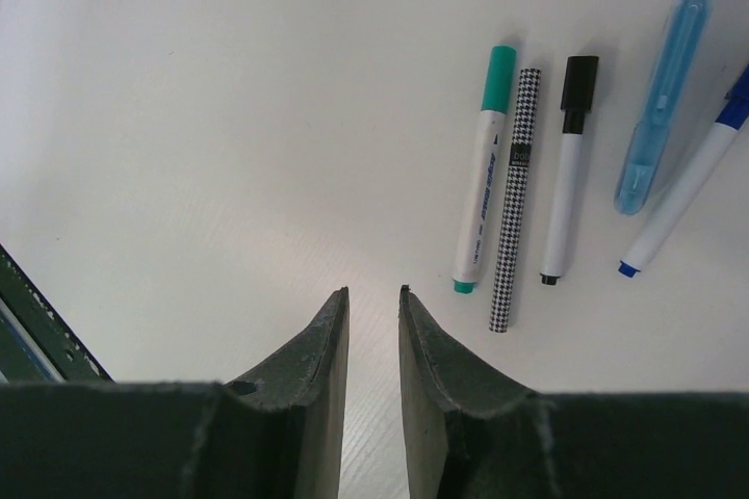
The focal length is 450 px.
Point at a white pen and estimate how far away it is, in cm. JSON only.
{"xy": [582, 64], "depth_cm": 19.5}
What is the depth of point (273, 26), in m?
0.278
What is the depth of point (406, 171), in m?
0.249
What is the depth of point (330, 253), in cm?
27.7
